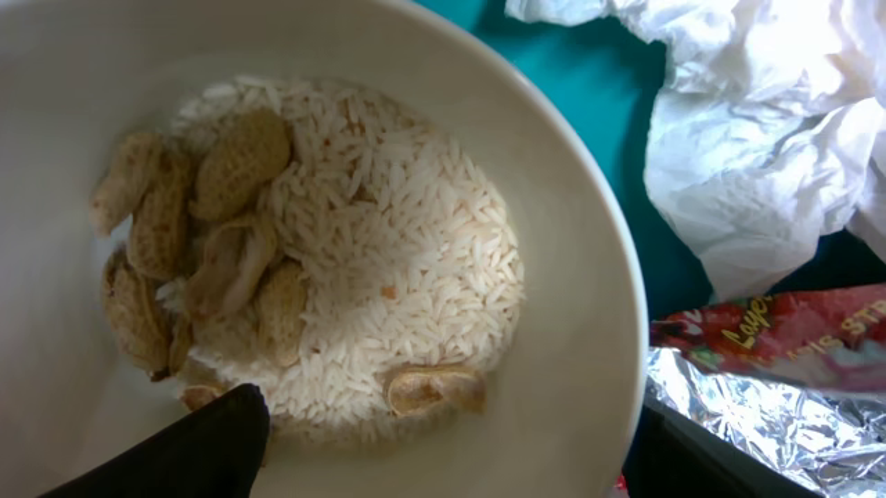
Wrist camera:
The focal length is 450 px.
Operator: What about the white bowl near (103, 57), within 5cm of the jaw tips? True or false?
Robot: False.
